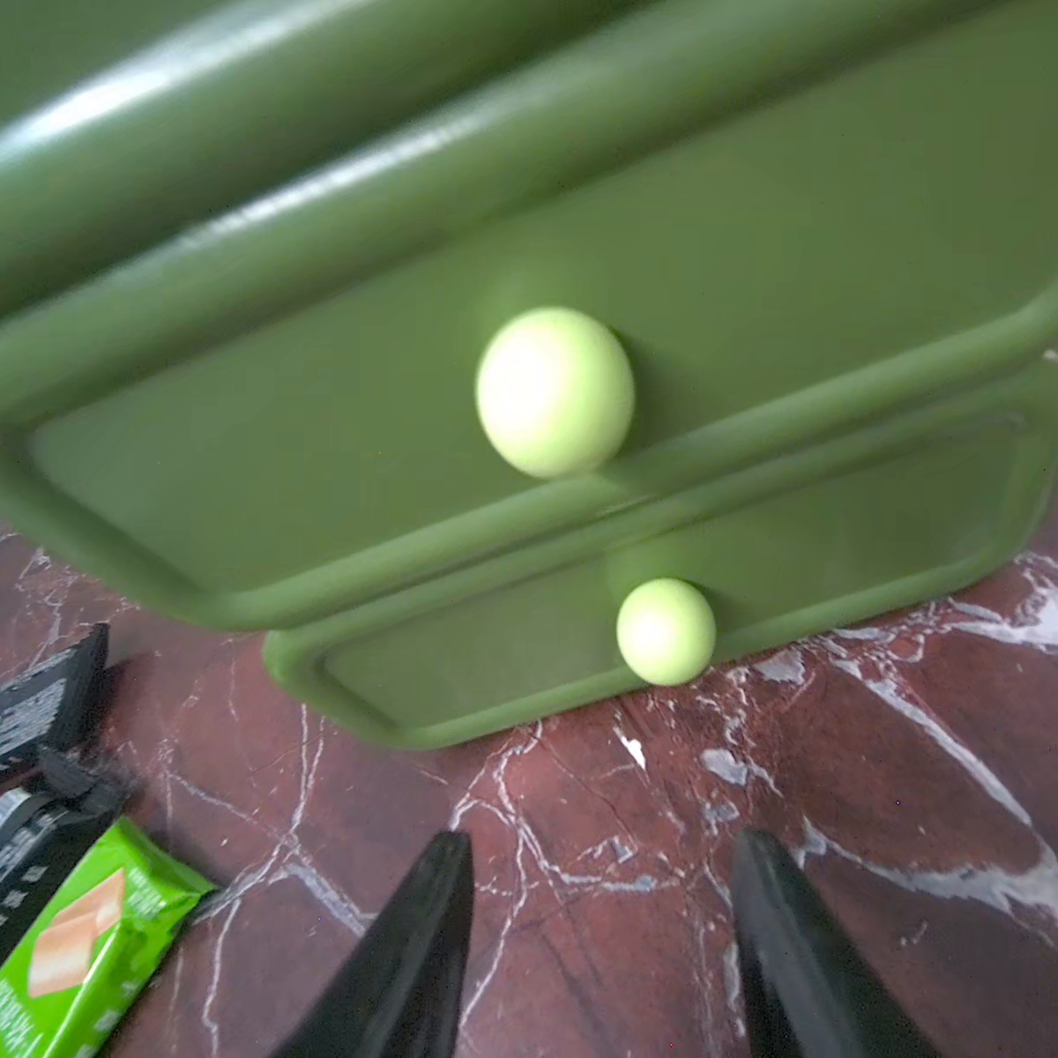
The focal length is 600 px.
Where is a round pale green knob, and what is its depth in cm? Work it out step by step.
Position in the image: (557, 394)
Edge pixels: (477, 407), (631, 376)
Span in pixels = sqrt((631 - 477)^2 + (407 - 376)^2) = 157 px
Actual span: about 2.4 cm
Distance from the camera = focal length * actual span / span in pixels = 600 * 2.4 / 157 = 9.2 cm
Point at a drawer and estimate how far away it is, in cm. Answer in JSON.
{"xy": [869, 523], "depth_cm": 14.1}
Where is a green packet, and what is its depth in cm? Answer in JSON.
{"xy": [81, 964], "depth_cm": 17.1}
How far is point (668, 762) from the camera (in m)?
0.17
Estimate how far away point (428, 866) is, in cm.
8.3
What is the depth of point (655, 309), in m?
0.09
